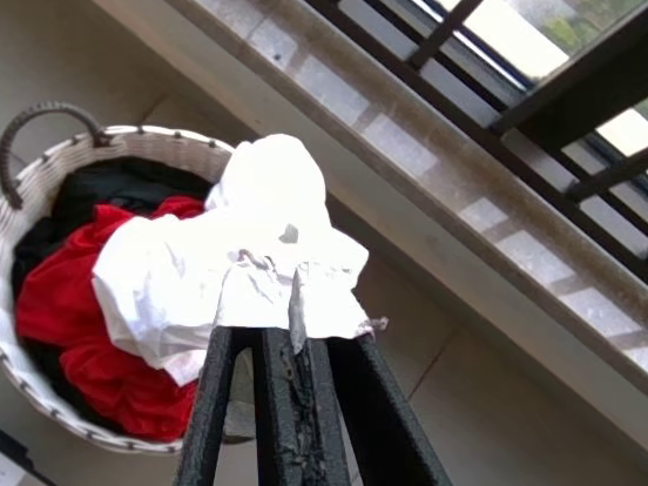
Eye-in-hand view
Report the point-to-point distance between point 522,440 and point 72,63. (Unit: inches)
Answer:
30.9 in
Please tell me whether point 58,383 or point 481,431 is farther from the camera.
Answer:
That's point 481,431.
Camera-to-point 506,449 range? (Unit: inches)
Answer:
Approximately 41.5 in.
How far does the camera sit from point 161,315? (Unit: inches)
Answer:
Depth: 23.4 in.
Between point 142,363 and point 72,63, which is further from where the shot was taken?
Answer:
Point 72,63 is farther.
